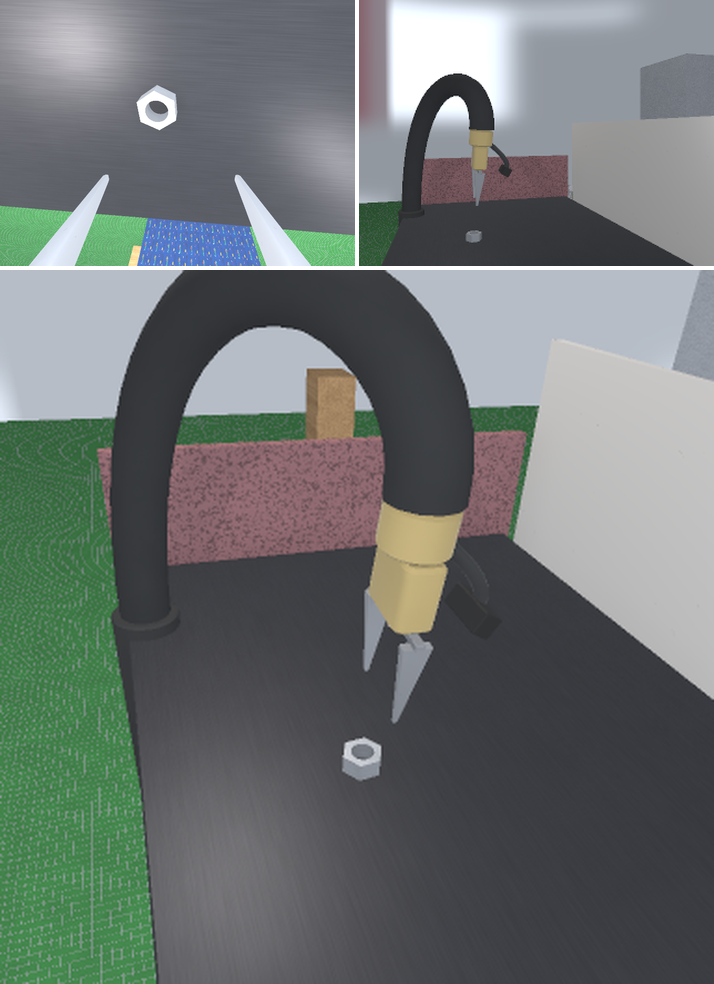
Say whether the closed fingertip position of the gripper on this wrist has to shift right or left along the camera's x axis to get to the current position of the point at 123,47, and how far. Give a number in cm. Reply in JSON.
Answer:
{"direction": "left", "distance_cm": 4.9}

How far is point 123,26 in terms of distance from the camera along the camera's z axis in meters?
0.161

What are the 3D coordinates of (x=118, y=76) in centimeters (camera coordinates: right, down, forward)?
(-6.2, -6.0, 18.5)

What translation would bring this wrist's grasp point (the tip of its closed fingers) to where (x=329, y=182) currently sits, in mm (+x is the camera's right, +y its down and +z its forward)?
(214, 44, 143)

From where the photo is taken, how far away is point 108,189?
0.281m

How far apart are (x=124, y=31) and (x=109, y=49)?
0.023 metres

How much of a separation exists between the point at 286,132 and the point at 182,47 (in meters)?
0.154

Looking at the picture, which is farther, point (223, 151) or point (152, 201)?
point (152, 201)

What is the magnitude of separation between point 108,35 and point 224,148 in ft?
0.586

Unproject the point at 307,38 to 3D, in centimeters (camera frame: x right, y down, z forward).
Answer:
(11.6, -8.5, 15.6)

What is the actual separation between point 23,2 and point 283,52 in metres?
0.241

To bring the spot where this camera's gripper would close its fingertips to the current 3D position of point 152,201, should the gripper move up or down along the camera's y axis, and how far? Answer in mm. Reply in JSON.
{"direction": "down", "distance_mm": 88}

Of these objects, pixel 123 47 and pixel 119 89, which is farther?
pixel 119 89

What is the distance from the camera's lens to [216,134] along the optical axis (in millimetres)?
215

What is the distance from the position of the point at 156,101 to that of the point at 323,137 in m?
0.201

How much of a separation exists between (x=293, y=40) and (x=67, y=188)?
36.0 cm

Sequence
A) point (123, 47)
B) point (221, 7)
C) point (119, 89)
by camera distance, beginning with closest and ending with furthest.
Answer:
1. point (221, 7)
2. point (123, 47)
3. point (119, 89)

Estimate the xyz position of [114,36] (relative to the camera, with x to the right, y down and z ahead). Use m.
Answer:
(-0.060, -0.092, 0.166)

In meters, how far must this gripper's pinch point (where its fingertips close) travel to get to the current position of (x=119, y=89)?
0.133

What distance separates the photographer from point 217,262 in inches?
49.73

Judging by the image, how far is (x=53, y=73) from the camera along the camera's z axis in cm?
18.8

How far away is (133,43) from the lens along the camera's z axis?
168 millimetres

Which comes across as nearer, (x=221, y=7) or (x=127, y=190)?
(x=221, y=7)

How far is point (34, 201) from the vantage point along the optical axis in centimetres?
31.2

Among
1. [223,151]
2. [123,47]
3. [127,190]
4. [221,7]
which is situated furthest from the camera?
[127,190]

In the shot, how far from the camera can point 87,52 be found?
175 mm

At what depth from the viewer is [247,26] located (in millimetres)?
155
